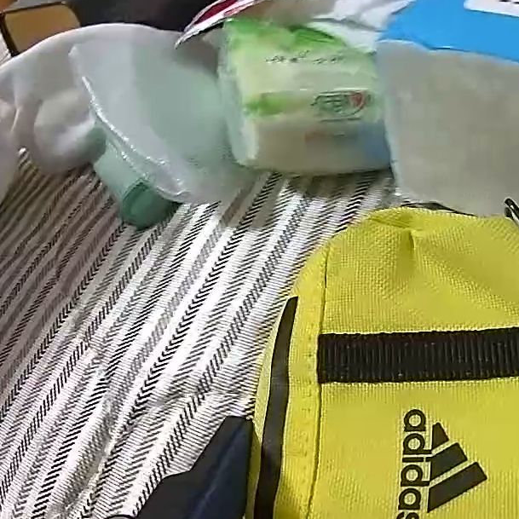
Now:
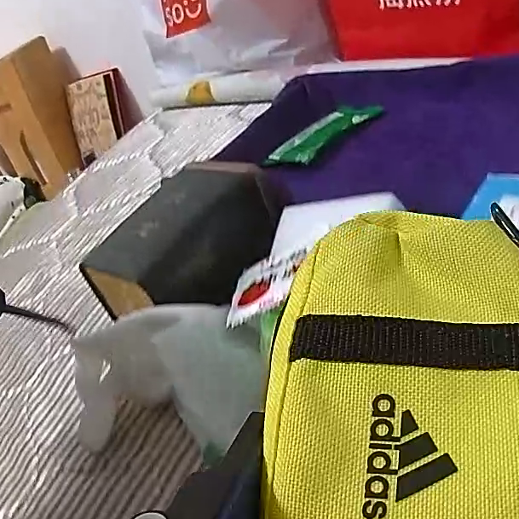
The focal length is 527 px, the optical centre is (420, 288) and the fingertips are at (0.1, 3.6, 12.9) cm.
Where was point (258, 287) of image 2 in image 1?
[220, 5]
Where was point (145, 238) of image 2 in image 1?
out of view
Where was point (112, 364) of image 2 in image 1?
[19, 106]
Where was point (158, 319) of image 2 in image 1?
[87, 36]
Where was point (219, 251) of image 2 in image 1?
out of view
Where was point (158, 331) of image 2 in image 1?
[84, 46]
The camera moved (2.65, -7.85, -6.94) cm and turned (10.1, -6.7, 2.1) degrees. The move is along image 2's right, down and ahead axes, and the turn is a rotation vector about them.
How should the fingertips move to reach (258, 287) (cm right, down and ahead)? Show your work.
Match in image 1: (220, 5)
Lens distortion: too large to triangulate
Estimated depth ≈ 28.0 cm
Right of the camera ≈ -8.9 cm
Down from the camera ≈ -0.1 cm
From the fingertips = (right, down, depth) − fingertips = (-8.9, -0.1, 28.0) − (0.1, 3.6, 12.9) = (-9.0, -3.7, 15.1) cm
Would the fingertips close on that exact spot? no
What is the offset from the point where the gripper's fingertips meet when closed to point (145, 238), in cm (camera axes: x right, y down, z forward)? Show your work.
Match in image 1: out of view, so can't triangulate
Estimated depth ≈ 29.1 cm
Right of the camera ≈ -16.9 cm
Down from the camera ≈ -3.1 cm
From the fingertips = (right, down, depth) − fingertips = (-16.9, -3.1, 29.1) − (0.1, 3.6, 12.9) = (-17.0, -6.7, 16.2) cm
Would the fingertips close on that exact spot? no
